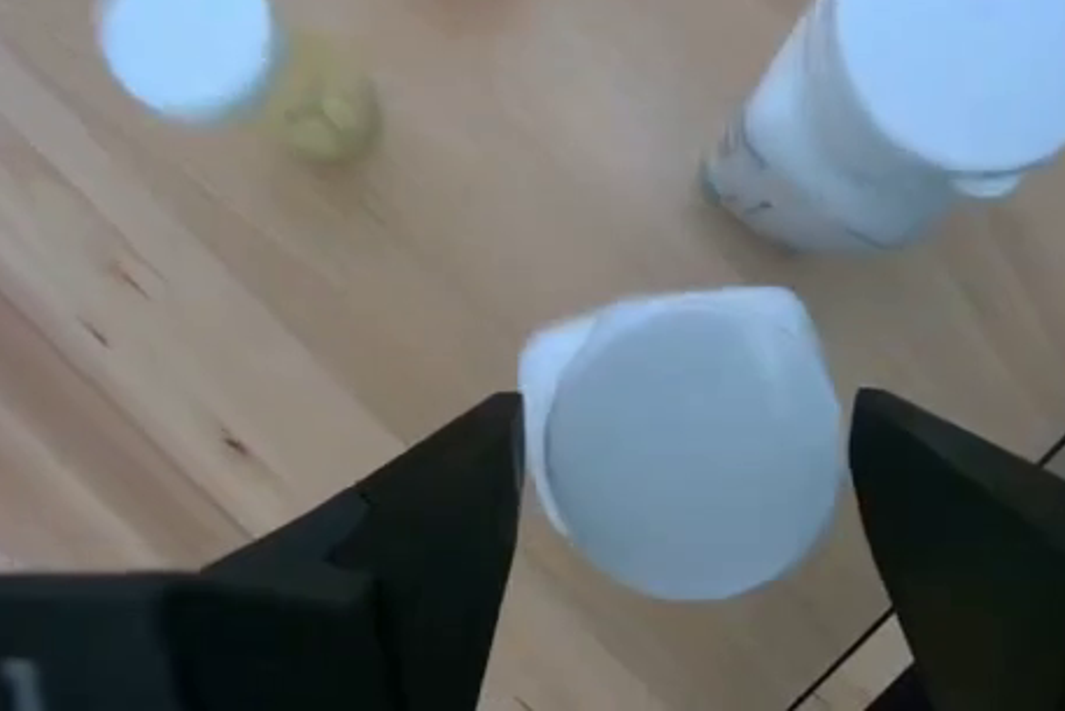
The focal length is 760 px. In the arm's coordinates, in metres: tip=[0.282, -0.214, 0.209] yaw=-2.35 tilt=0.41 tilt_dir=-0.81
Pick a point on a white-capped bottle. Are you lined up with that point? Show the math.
White-capped bottle: at (949, 61)
Spot straight below the gripper: (695, 427)
Error right in the picture ≈ 0.031 m
Error up in the picture ≈ 0.048 m
Picture right, in the arm's axes = (cos(yaw), sin(yaw)) = (cos(-2.35), sin(-2.35)) = (-0.703, -0.711)
Picture up, in the arm's axes = (-sin(yaw), cos(yaw)) = (0.711, -0.703)
Move = error right × picture right + error up × picture up = 0.031 × (-0.703, -0.711) + 0.048 × (0.711, -0.703) = (0.012, -0.056) m
New position = tip + move = (0.282, -0.214) + (0.012, -0.056) = (0.294, -0.270) m
Distance to move = √(0.012² + (-0.056)²) = 0.057 m
Lined up (within 0.02 m)? 0.057 ≥ 0.02, so no
